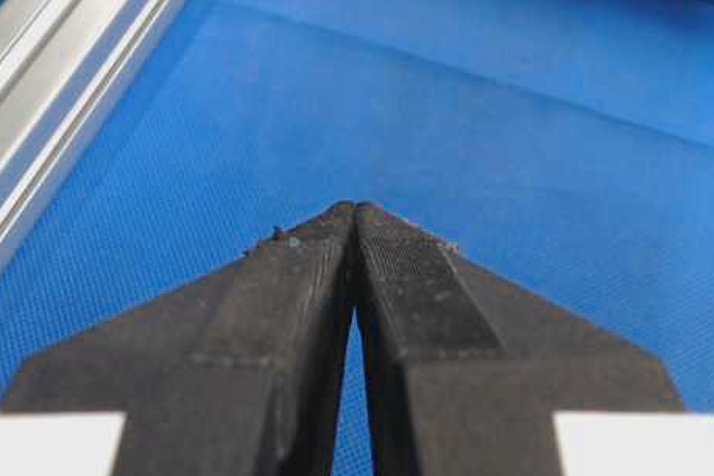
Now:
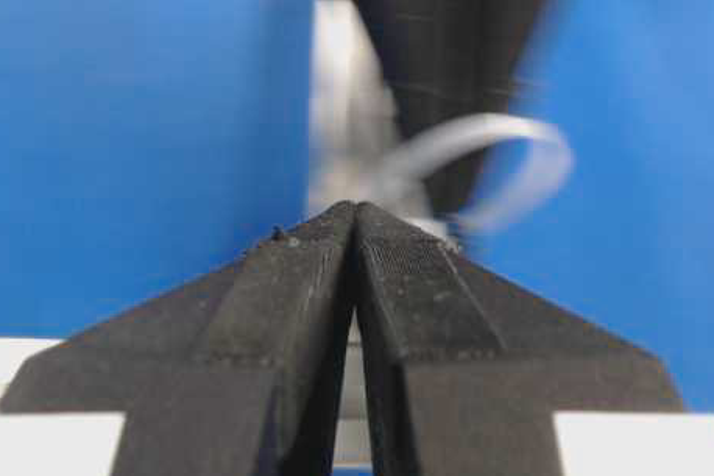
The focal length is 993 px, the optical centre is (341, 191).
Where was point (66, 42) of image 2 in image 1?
out of view
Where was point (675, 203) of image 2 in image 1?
out of view
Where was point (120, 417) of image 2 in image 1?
on the gripper
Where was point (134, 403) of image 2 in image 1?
on the gripper
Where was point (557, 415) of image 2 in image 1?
on the gripper
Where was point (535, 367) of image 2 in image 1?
on the gripper
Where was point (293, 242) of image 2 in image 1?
on the gripper
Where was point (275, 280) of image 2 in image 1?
on the gripper
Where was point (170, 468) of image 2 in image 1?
on the gripper
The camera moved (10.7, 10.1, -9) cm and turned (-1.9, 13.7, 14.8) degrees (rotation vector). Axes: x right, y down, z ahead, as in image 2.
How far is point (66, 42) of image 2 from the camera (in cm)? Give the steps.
Match in image 1: out of view, so can't triangulate
Depth by eye: about 31.5 cm
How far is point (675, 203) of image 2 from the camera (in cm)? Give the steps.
Match in image 1: out of view, so can't triangulate
Depth by eye: about 30.1 cm
